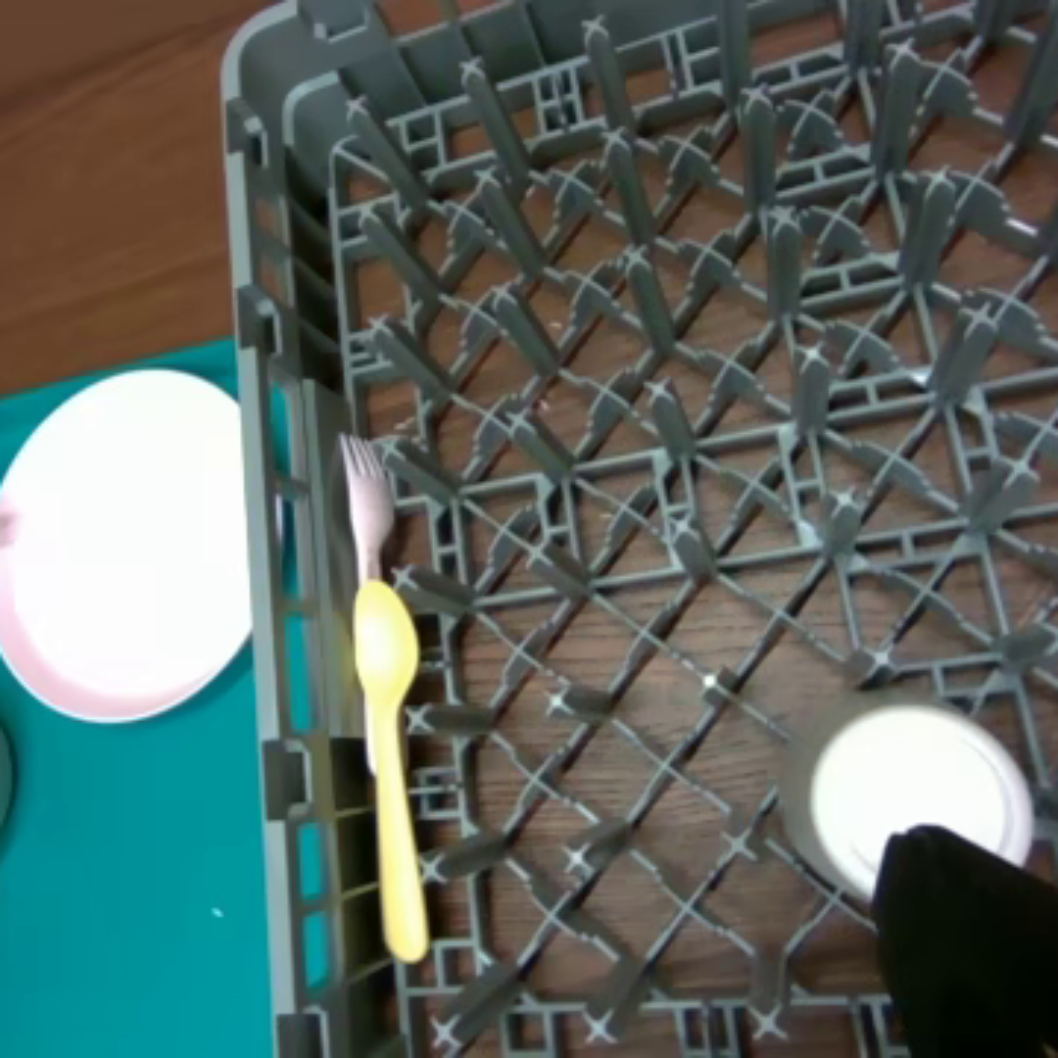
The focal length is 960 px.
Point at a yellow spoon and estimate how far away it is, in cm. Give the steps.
Location: (383, 621)
Edges: (383, 582), (398, 955)
Apparent span = √((398 − 383)² + (955 − 582)²) = 373 px
Real span ≈ 15.2 cm
Depth = focal length × real span / apparent span = 960 × 15.2 / 373 = 39.1 cm
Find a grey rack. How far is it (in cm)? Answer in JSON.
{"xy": [827, 310], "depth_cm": 40.5}
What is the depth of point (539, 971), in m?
0.390
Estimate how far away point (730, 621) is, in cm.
39.5
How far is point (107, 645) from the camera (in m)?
0.505
